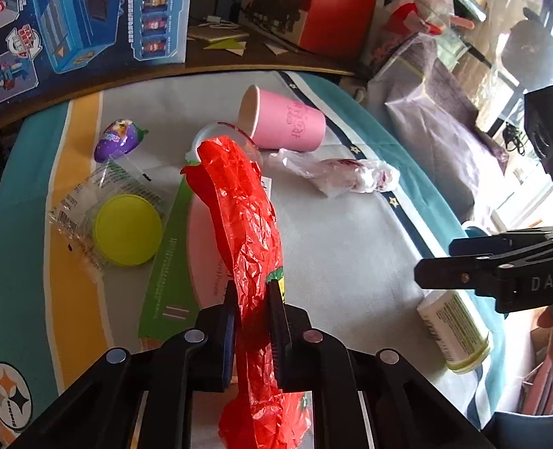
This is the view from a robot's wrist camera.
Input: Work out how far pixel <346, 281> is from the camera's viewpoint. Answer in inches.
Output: About 8.4in.
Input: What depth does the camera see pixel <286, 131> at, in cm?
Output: About 24.5cm.
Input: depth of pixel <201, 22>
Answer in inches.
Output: About 20.8in.
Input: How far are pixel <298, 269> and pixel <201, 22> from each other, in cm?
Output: About 72.9cm.
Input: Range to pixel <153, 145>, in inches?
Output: About 9.7in.
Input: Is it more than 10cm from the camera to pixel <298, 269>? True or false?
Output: True.
